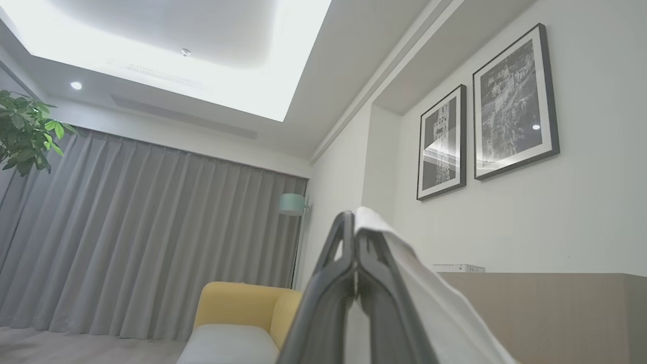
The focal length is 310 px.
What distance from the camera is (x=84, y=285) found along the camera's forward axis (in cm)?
311.7

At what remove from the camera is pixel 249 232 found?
375.5 centimetres

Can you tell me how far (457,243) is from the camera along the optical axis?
1.488m

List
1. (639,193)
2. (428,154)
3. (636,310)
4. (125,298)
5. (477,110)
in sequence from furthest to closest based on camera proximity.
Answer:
(125,298) → (428,154) → (477,110) → (639,193) → (636,310)

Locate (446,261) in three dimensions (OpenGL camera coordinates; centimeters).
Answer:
(64.4, -41.7, -152.9)

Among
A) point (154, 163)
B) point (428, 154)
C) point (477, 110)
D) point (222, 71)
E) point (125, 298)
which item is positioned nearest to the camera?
point (477, 110)

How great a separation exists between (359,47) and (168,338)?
3.359m

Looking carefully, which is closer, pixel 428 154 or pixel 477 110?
pixel 477 110

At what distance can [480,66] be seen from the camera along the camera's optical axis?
1.605 metres

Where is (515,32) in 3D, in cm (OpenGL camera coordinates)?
(95.6, 74.8, -144.1)

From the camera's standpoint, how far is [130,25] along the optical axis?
2.571 metres

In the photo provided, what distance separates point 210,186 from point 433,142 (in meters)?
2.794

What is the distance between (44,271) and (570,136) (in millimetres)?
4319

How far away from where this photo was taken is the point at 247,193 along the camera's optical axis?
12.704 ft

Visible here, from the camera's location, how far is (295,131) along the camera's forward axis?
11.564 feet

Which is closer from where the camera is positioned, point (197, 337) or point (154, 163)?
point (197, 337)

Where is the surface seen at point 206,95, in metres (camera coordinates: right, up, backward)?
(-1.140, 0.848, -3.128)

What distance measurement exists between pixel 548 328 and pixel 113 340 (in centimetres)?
356.6

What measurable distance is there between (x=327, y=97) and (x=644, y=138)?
2.301 meters

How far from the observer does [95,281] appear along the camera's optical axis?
3193 millimetres

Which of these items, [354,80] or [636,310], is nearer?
[636,310]

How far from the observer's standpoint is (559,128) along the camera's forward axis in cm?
109.0

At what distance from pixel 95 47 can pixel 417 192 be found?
307.3 centimetres
